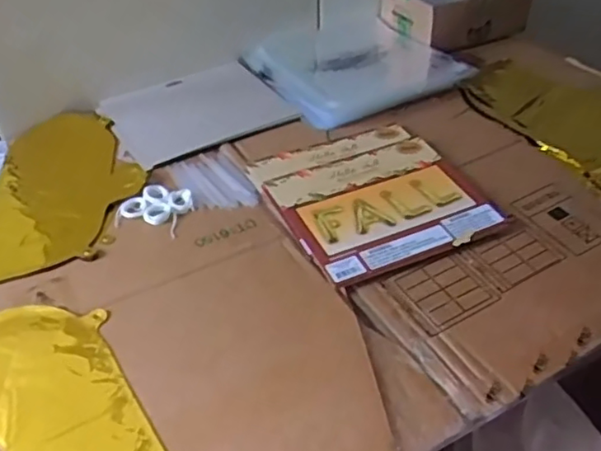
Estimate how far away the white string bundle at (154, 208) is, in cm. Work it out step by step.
Edges: (117, 210), (193, 210)
Physical size ≈ 7.7 cm
Size in pixels = 193 − 117 = 76 px
Focal length ≈ 610 px
Depth = focal length × physical size / size in pixels = 610 × 7.7 / 76 = 61.8 cm
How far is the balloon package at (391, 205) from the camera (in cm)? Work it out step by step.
Edges: (248, 167), (505, 223)
Physical size ≈ 27.3 cm
Size in pixels = √((505 − 248)² + (223 − 167)²) = 263 px
Depth = focal length × physical size / size in pixels = 610 × 27.3 / 263 = 63.3 cm
